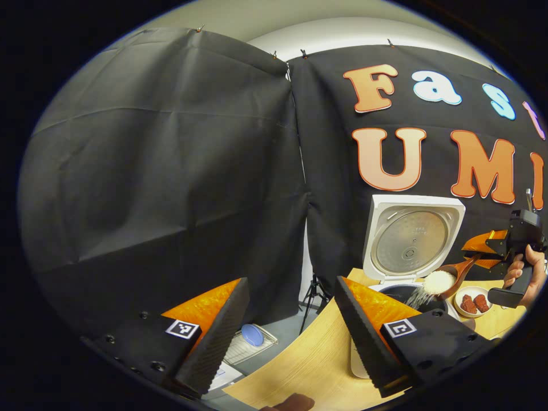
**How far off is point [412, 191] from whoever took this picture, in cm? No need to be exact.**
60 cm.

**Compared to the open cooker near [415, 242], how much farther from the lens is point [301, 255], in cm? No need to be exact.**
73 cm.

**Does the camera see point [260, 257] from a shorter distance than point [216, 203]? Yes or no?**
No.

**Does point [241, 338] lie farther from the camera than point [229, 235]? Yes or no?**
Yes.

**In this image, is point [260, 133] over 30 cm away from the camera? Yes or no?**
Yes.

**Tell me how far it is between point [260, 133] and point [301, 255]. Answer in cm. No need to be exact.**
80 cm.

